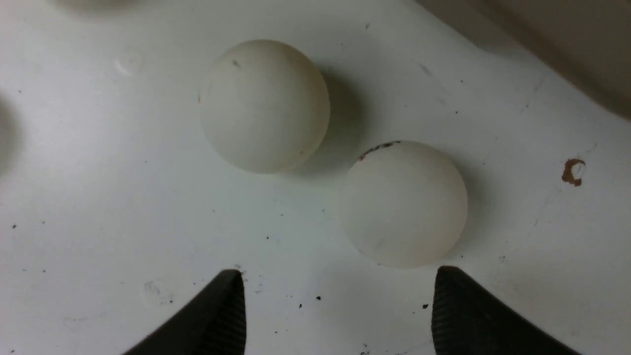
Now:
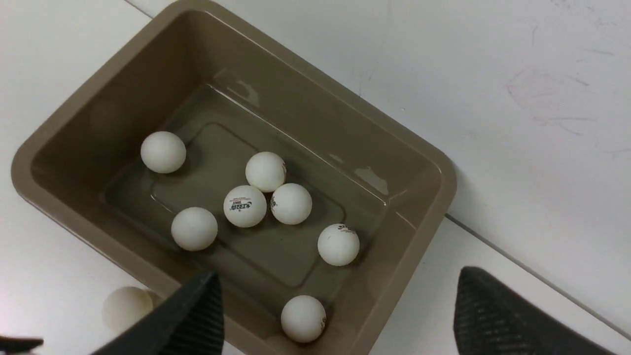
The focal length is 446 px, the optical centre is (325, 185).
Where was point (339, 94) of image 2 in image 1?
out of view
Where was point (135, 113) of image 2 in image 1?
out of view
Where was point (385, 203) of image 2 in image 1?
out of view
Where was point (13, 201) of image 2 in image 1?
out of view
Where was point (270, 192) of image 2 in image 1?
out of view
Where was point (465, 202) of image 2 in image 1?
out of view
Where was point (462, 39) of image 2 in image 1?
out of view
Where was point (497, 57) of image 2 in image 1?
out of view
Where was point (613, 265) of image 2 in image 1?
out of view
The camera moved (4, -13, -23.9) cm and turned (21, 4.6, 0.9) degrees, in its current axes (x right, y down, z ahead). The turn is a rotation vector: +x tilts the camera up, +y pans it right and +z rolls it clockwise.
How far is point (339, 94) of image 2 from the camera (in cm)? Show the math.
In image 1: out of view, so can't triangulate
Estimated depth: about 36.7 cm
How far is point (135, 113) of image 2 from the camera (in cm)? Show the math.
In image 1: out of view, so can't triangulate
Estimated depth: about 39.3 cm
